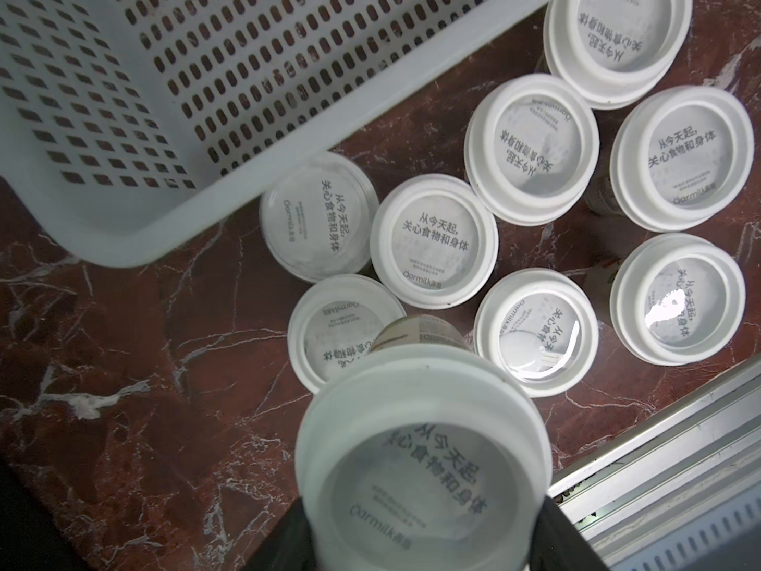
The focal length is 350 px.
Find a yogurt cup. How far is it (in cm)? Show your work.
Location: (319, 209)
Edges: (274, 257), (373, 189)
Span in pixels = √((373 - 274)² + (257 - 189)²) = 120 px
True span ≈ 6.9 cm
Distance from the camera = focal length · true span / span in pixels = 350 · 6.9 / 120 = 20.1 cm
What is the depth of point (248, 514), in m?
0.298
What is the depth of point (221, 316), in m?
0.273
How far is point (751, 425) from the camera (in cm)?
29.4
